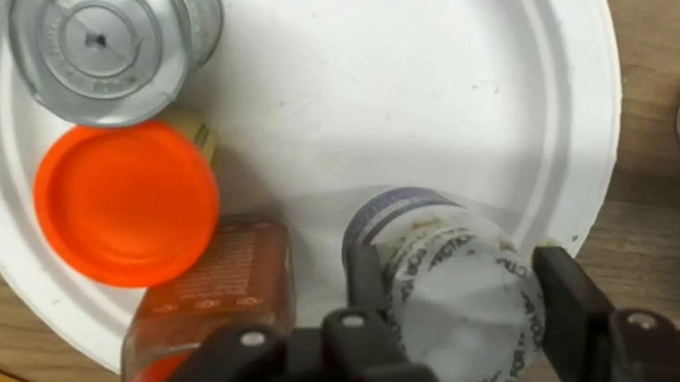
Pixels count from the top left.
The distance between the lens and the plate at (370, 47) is 227 mm.
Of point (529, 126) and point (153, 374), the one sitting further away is point (529, 126).
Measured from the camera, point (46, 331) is 264 mm away.
